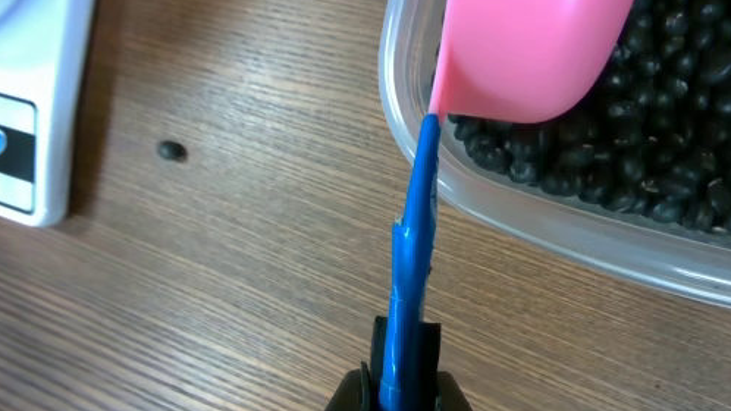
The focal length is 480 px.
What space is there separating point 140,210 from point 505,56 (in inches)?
7.87

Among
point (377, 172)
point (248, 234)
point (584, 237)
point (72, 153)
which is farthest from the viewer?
point (72, 153)

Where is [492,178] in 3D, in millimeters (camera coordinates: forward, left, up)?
(144, -39, 8)

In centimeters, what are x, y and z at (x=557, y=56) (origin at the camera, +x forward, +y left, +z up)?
(11.1, -4.6, 3.6)

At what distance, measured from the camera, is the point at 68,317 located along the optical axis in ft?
0.86

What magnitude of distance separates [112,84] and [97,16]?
1.37 inches

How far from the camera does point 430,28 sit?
0.414 ft

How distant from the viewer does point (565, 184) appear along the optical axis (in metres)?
0.14

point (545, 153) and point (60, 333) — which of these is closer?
point (545, 153)

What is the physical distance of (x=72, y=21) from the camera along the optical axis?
23.2 cm

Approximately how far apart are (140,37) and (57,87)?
0.144ft

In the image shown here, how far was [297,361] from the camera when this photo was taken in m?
0.22

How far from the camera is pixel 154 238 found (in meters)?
0.24

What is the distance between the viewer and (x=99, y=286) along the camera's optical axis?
0.26 metres

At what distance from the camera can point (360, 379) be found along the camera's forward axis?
3.34 inches

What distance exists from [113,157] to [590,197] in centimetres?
22.5

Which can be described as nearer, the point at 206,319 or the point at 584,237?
the point at 584,237

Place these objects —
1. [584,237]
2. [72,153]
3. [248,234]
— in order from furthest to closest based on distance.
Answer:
[72,153] → [248,234] → [584,237]

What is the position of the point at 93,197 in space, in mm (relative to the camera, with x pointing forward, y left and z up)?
(255, 139, 4)

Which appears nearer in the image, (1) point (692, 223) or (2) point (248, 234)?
(1) point (692, 223)

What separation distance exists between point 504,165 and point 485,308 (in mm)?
71

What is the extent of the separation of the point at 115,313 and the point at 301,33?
16.9 centimetres

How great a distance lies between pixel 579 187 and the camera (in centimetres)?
13.8
